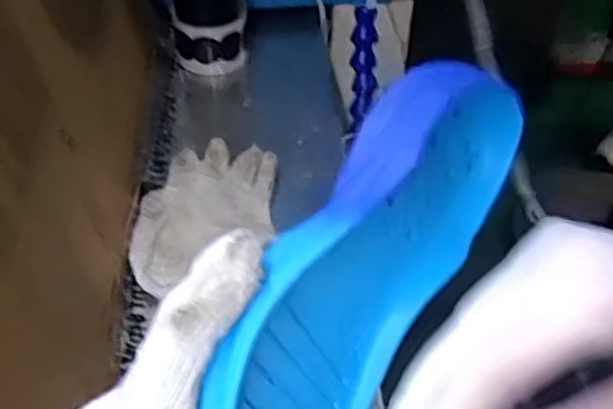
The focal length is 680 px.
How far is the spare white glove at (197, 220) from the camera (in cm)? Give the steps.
Opposite edges: (128, 249), (277, 164)
Physical size ≈ 15.4 cm
Size in the image = sqrt((277 - 128)^2 + (249 - 164)^2) = 172 px
Depth = focal length * physical size / size in the image = 680 * 15.4 / 172 = 60.9 cm
